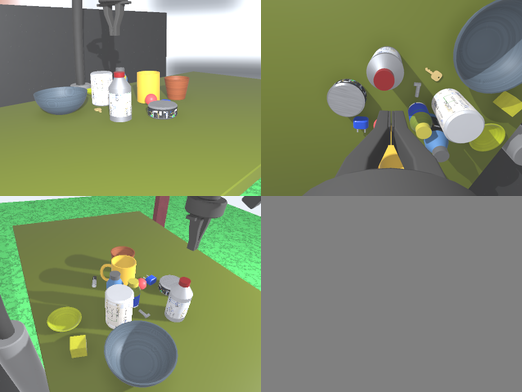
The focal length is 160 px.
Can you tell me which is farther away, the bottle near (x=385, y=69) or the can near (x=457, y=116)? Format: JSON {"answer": "can"}
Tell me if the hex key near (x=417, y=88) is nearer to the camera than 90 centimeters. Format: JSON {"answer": true}
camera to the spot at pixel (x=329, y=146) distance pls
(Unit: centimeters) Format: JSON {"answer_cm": 44.7}
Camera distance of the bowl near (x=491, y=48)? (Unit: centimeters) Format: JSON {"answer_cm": 32.7}
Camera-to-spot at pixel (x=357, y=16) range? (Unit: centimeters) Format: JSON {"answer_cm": 30.7}
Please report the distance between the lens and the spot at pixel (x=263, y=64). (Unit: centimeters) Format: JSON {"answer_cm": 34.8}
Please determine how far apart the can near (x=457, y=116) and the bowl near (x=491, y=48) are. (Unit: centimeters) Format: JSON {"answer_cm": 17.3}
